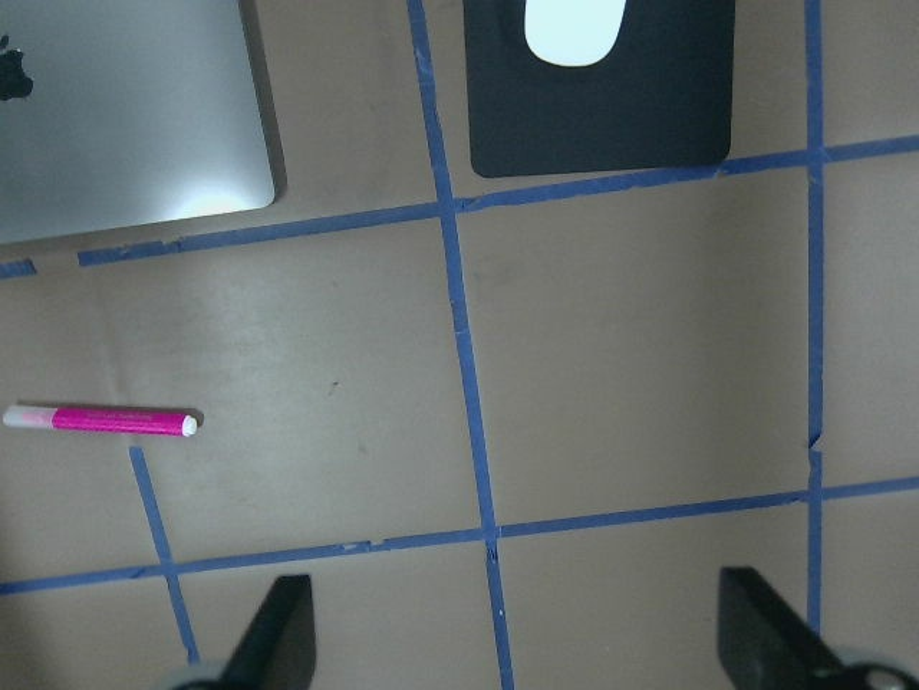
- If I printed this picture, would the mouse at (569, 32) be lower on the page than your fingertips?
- No.
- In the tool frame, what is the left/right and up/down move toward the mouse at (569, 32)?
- It's 51 mm to the right and 217 mm up in the gripper's frame.
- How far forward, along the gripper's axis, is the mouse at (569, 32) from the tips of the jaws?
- Around 265 mm forward.
